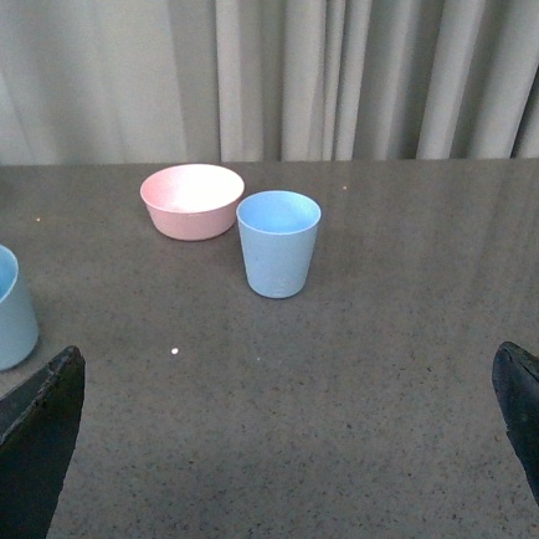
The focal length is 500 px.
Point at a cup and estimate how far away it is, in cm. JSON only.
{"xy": [277, 221], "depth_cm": 49.7}
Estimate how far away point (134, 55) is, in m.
0.659
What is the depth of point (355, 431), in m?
0.354
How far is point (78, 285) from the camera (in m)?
0.499
